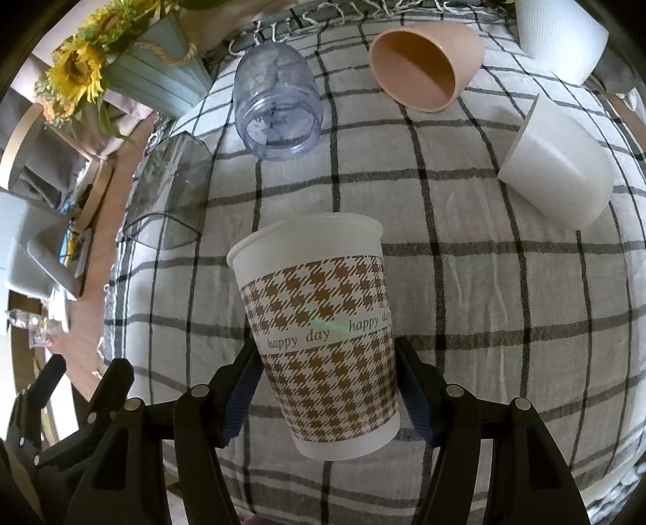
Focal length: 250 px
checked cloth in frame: Yes
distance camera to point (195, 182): 17.7 cm
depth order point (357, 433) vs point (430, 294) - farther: Point (430, 294)
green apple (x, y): Not in this picture
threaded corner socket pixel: Not in this picture
